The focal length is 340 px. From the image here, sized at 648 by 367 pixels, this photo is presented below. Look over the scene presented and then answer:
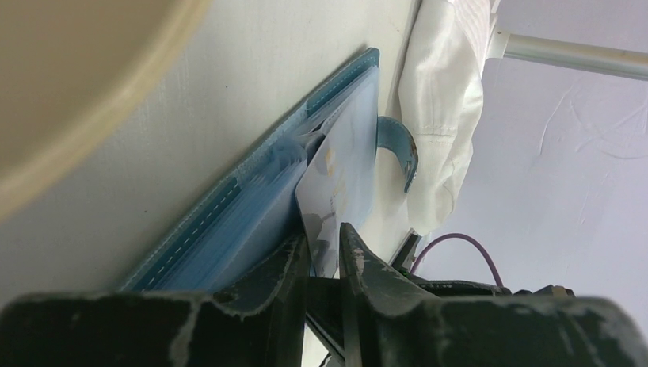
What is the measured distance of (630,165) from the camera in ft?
1.626

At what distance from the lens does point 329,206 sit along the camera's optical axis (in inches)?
5.74

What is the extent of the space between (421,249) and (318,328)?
0.528 meters

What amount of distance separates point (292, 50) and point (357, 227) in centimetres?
11.1

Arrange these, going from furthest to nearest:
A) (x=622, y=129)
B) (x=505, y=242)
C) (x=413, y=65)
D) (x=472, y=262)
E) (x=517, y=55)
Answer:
(x=472, y=262) > (x=505, y=242) > (x=622, y=129) > (x=517, y=55) > (x=413, y=65)

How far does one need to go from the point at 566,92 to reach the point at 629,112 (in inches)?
3.30

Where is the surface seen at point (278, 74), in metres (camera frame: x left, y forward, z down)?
(0.014, 0.107, -0.034)

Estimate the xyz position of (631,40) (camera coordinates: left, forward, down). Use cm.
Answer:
(-41.0, 45.1, -19.0)

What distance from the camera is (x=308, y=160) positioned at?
0.118 m

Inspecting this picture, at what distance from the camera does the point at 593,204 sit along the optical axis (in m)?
0.535

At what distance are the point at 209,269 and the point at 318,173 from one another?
5.4cm

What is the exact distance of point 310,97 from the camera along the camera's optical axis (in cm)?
12.6

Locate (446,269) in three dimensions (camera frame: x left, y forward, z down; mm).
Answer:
(-255, 707, 180)

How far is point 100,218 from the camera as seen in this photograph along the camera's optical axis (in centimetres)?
6.9

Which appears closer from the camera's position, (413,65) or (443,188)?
(413,65)

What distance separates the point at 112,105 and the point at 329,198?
0.092 m

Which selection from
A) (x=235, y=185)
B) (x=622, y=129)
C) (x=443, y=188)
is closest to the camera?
(x=235, y=185)

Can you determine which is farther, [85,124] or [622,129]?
[622,129]

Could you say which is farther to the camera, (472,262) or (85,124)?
(472,262)

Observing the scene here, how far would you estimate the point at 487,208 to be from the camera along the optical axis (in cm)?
62.5

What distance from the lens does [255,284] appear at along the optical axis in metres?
0.083

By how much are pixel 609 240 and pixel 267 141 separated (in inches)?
25.70

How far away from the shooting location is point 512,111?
550 millimetres
